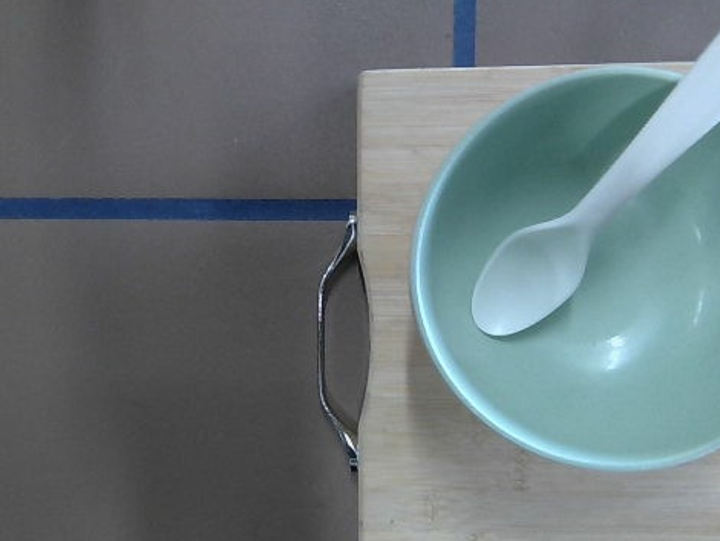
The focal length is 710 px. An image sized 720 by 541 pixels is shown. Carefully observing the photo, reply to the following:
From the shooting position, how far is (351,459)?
31.9 centimetres

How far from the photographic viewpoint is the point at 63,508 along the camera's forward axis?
13.05 inches

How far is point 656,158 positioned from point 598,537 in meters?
0.17

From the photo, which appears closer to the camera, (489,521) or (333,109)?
(489,521)

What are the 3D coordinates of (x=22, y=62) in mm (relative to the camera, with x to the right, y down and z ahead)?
(-161, -99, 339)

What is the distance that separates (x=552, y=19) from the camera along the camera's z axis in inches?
13.01

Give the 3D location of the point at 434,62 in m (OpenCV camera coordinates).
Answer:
(0.034, -0.096, 0.332)

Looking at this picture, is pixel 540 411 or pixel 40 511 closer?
pixel 540 411

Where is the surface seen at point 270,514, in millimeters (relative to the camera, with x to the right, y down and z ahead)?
(-42, 115, 328)

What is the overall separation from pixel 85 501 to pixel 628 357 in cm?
25.5

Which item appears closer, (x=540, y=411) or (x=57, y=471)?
(x=540, y=411)

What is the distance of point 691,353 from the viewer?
0.897 feet

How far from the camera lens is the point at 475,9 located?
33.2 centimetres

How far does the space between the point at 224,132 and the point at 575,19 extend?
169 mm

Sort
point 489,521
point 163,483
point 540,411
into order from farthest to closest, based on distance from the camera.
1. point 163,483
2. point 489,521
3. point 540,411

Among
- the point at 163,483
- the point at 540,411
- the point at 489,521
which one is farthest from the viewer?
the point at 163,483

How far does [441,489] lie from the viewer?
310mm

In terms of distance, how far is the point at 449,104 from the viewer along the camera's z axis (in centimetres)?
31.6

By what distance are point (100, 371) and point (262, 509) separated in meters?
0.10

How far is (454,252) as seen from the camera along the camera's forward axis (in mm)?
272

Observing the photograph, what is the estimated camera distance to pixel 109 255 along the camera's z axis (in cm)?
33.5

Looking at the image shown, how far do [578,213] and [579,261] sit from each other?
0.02 meters

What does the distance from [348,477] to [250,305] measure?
93 millimetres
